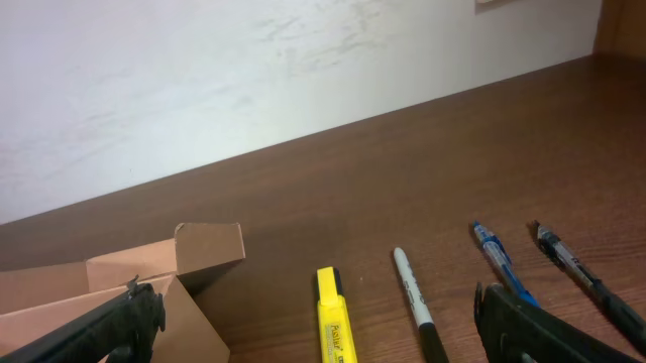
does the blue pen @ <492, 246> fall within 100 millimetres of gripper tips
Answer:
no
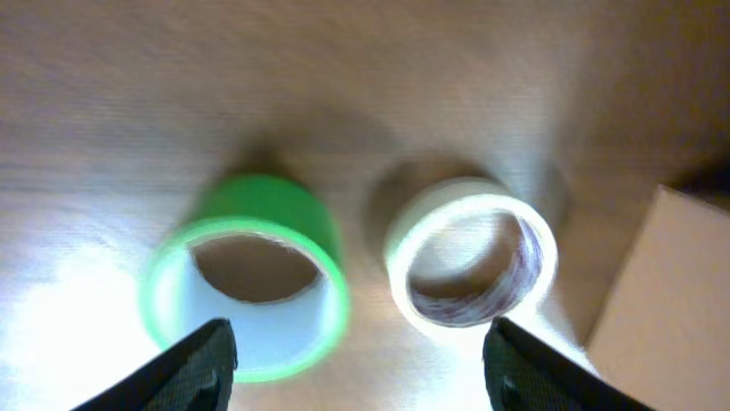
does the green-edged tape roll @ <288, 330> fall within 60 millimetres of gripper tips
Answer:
no
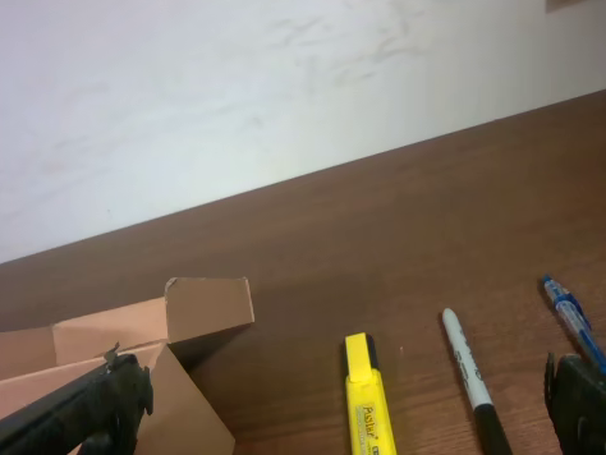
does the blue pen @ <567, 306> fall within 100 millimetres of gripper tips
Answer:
no
